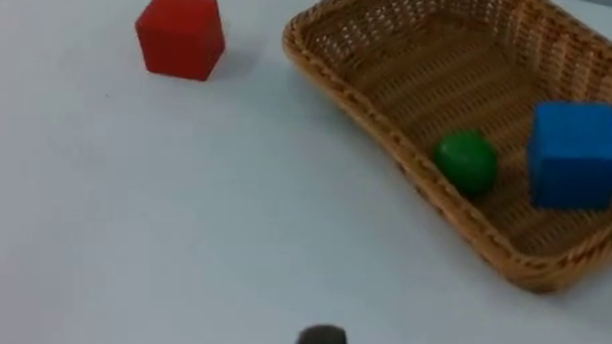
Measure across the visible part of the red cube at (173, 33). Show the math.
Physical size ≈ 7.0 cm
Opposite edges: (135, 27), (223, 42)
Size in pixels = √((223 - 135)² + (42 - 27)²) = 89 px
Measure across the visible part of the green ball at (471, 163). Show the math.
Physical size ≈ 4.4 cm
Opposite edges: (446, 136), (491, 185)
Size in pixels = √((491 - 446)² + (185 - 136)²) = 67 px
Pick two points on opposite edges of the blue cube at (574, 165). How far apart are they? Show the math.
Physical size ≈ 6.8 cm
Opposite edges: (573, 207), (577, 103)
Size in pixels = √((577 - 573)² + (207 - 103)²) = 104 px
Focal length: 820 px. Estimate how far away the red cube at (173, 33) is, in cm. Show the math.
Distance from the camera = focal length · physical size / size in pixels = 820 · 7.0 / 89 = 64.5 cm
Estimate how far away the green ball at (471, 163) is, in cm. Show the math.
Distance from the camera = focal length · physical size / size in pixels = 820 · 4.4 / 67 = 53.9 cm
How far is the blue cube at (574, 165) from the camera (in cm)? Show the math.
Distance from the camera = focal length · physical size / size in pixels = 820 · 6.8 / 104 = 53.6 cm
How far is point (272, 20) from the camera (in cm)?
71.1
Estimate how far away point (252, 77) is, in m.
0.659
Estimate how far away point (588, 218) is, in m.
0.543
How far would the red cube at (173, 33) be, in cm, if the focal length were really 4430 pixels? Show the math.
Distance from the camera = focal length · physical size / size in pixels = 4430 · 7.0 / 89 = 348.4 cm
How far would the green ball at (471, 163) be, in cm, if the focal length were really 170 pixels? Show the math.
Distance from the camera = focal length · physical size / size in pixels = 170 · 4.4 / 67 = 11.2 cm
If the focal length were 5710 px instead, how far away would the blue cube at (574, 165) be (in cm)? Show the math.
Distance from the camera = focal length · physical size / size in pixels = 5710 · 6.8 / 104 = 373.3 cm
